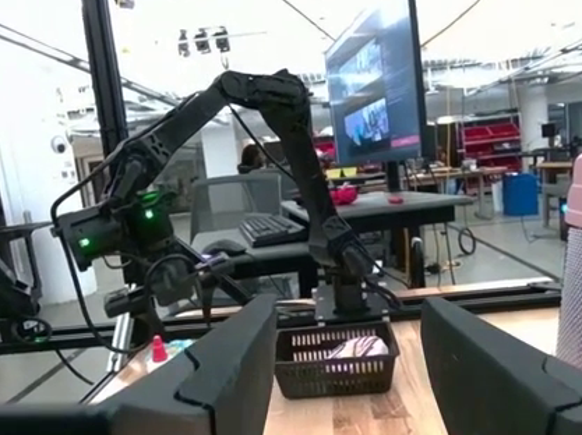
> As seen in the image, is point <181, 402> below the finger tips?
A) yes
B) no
A)
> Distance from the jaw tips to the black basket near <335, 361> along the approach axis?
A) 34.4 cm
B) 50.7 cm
A)
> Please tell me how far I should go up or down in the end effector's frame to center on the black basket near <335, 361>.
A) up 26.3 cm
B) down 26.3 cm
B)
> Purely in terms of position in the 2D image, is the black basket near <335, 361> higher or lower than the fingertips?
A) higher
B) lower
B)
